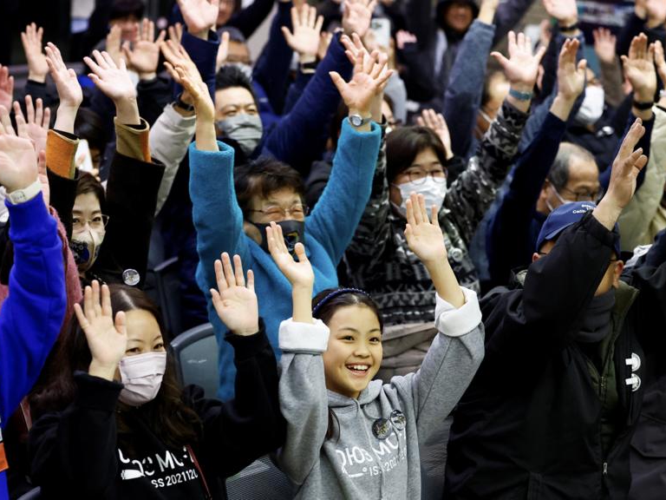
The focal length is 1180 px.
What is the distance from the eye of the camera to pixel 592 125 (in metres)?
7.24

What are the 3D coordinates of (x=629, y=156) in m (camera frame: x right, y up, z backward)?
(0.92, 0.29, -3.68)

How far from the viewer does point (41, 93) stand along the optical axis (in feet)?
18.3

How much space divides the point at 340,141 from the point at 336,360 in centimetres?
116

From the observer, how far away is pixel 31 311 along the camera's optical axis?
312 centimetres

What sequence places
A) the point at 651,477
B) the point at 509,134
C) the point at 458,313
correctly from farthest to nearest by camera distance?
the point at 509,134 > the point at 651,477 > the point at 458,313

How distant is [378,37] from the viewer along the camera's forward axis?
24.2 feet

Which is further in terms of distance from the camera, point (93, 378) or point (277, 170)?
point (277, 170)

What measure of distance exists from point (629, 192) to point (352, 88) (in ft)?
4.08

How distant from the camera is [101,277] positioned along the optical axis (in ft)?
13.5

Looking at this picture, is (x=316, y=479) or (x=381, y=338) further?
(x=381, y=338)

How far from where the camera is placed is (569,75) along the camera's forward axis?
5.20 m

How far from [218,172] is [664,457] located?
1898mm

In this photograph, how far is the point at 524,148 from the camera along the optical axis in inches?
230

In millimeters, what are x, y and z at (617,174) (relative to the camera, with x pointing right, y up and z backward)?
(884, 233, -3656)

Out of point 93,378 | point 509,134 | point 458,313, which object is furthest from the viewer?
point 509,134

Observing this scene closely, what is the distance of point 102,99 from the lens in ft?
19.3

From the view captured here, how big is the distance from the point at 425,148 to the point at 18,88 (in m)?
2.90

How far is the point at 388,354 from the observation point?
4.41 meters

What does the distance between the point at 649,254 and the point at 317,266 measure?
1251 mm

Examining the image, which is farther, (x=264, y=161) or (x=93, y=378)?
(x=264, y=161)

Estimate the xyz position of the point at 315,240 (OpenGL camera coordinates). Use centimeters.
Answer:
(-7, 3, -432)

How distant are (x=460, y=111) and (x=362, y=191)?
1.92 m
